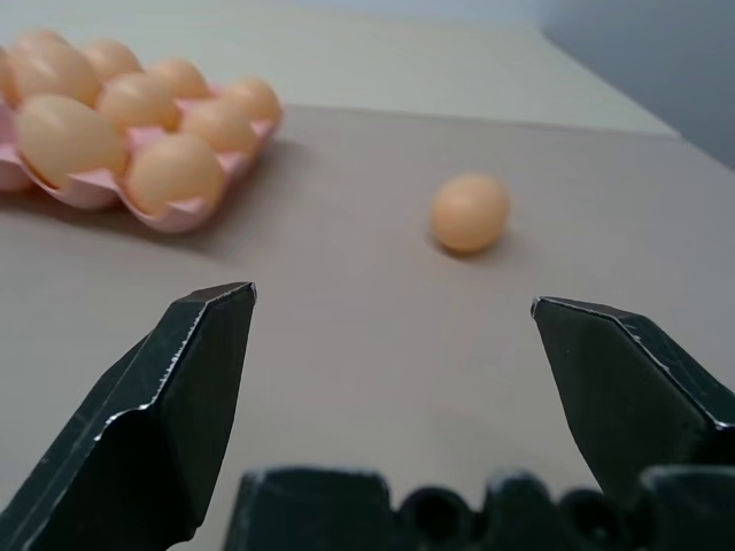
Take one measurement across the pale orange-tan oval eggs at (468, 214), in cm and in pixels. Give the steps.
Physical span ≈ 4.1 cm
Edge pixels: (430, 214), (508, 214)
Span in pixels = 508 − 430 = 78 px
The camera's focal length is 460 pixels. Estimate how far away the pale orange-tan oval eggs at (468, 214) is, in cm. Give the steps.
Distance = focal length × physical span / span in pixels = 460 × 4.1 / 78 = 24.2 cm
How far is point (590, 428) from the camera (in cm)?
8.0
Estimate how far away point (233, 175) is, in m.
0.244
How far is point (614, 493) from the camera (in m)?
0.073
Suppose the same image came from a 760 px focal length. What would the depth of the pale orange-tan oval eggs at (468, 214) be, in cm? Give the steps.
Distance = focal length × physical span / span in pixels = 760 × 4.1 / 78 = 39.9 cm
